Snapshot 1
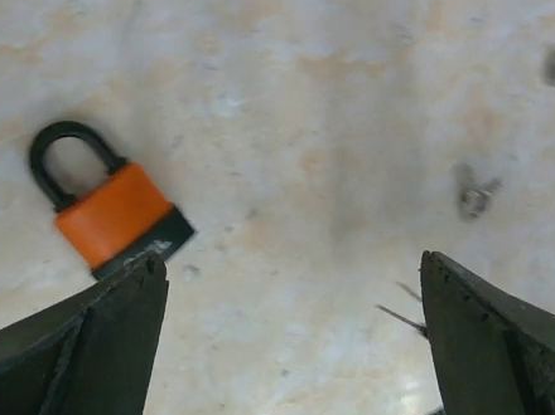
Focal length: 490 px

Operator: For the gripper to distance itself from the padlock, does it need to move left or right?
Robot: right
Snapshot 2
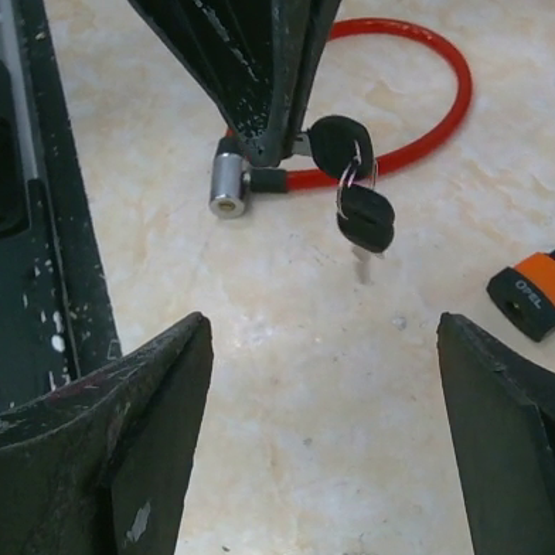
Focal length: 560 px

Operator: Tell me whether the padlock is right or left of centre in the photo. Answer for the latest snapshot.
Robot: right
